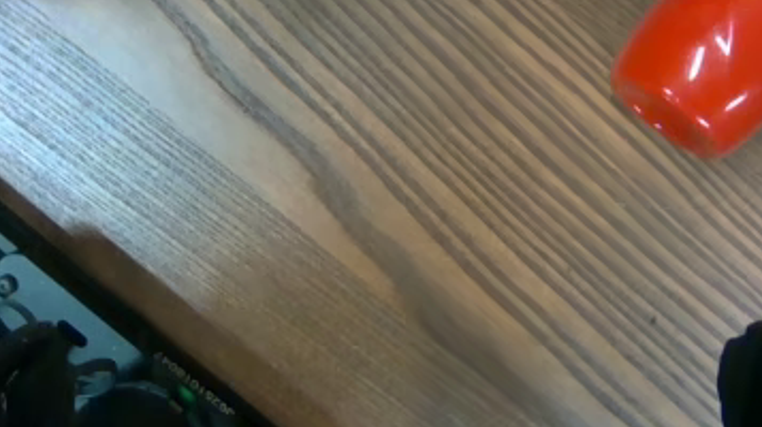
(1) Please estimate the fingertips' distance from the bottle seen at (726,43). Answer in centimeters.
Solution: Roughly 20.4 cm.
